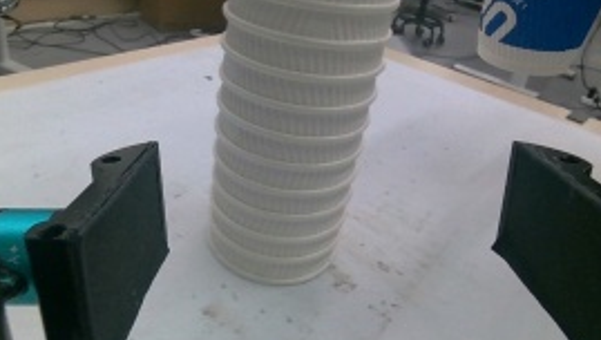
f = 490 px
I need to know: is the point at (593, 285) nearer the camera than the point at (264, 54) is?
yes

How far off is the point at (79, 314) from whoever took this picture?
7.1 centimetres

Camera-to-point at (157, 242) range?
10.3 centimetres

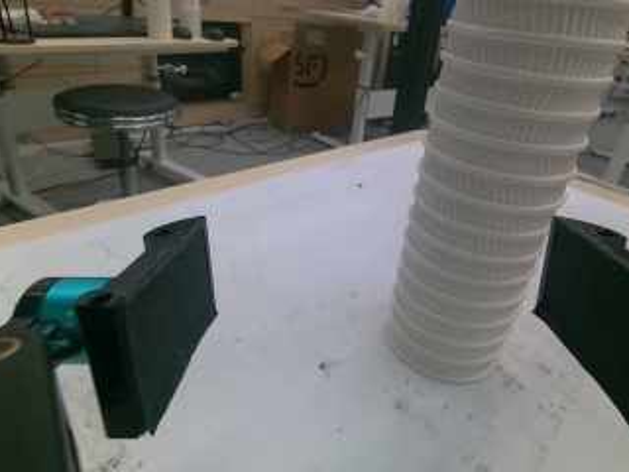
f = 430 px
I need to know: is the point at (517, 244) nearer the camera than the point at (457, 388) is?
yes

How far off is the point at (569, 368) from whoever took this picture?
27.1 centimetres

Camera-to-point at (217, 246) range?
36.7 centimetres

